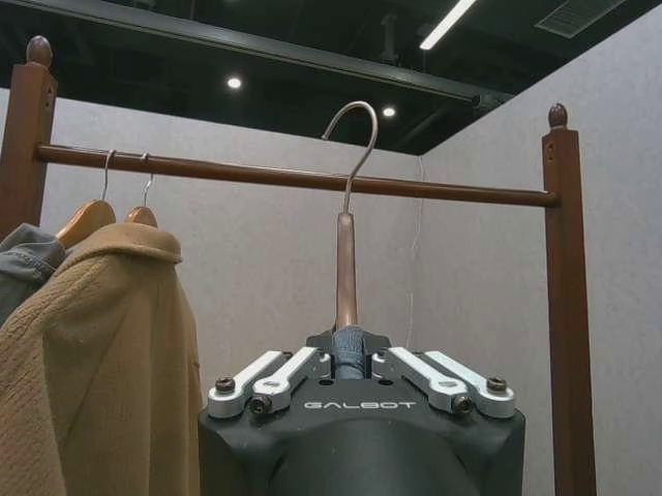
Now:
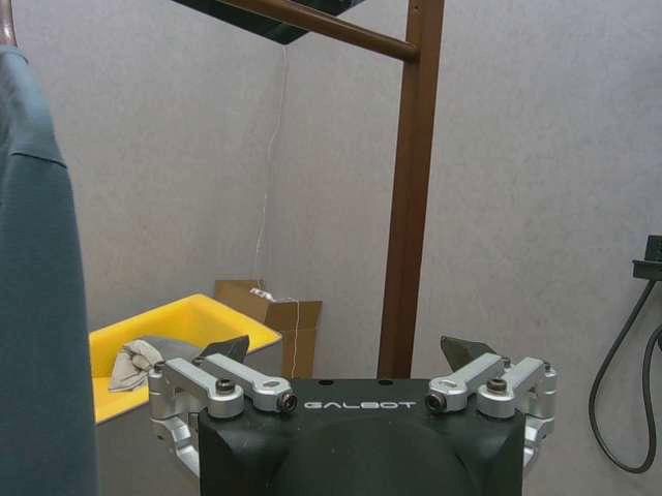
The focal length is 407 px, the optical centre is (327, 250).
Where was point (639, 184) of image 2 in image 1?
out of view
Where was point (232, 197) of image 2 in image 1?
[380, 300]
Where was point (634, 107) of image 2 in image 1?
out of view
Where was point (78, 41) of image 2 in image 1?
[253, 186]
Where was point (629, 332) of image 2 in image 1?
out of view
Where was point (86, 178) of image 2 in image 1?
[258, 293]
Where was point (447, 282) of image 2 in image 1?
[635, 399]
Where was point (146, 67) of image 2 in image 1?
[303, 196]
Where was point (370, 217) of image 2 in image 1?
[527, 321]
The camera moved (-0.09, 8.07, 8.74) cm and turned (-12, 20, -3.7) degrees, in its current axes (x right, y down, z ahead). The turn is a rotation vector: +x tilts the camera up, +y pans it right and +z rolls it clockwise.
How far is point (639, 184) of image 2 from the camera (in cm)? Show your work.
Match in image 1: out of view, so can't triangulate
Depth: about 101.8 cm
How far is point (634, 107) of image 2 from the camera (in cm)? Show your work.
Match in image 1: out of view, so can't triangulate
Depth: about 102.2 cm
